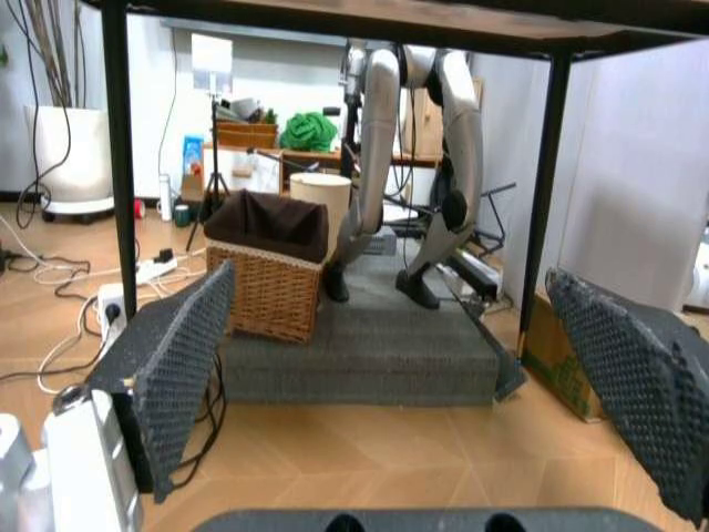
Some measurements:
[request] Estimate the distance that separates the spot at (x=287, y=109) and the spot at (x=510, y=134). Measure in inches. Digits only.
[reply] 57.3
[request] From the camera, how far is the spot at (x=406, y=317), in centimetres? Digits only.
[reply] 119.0
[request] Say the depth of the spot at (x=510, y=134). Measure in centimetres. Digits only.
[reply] 196.1
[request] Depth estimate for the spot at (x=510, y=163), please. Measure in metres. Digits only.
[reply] 1.952
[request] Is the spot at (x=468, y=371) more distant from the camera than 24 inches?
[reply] yep
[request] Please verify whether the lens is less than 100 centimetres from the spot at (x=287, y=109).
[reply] nope
